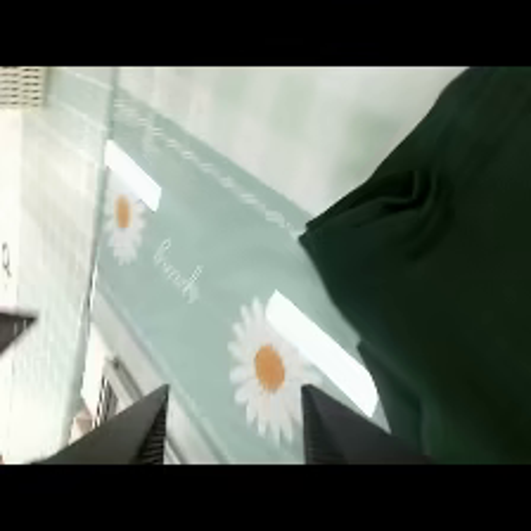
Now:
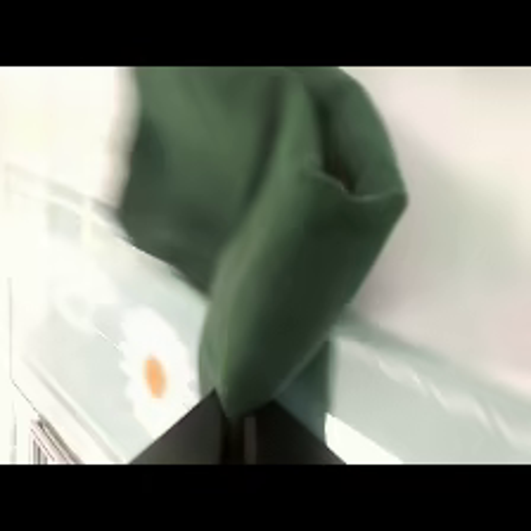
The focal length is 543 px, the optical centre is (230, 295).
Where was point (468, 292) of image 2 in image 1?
out of view
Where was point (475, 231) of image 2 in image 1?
out of view
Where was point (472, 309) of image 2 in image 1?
out of view
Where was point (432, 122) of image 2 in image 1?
out of view
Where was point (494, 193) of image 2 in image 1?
out of view
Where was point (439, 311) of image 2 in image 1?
out of view
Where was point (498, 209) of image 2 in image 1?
out of view
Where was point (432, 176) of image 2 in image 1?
out of view
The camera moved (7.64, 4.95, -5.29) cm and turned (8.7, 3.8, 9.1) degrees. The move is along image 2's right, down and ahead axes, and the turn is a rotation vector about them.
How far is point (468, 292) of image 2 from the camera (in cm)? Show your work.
Same point in image 1: out of view, so can't triangulate
Depth ~ 26.2 cm
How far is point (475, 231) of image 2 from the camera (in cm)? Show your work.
Same point in image 1: out of view, so can't triangulate
Depth ~ 25.3 cm
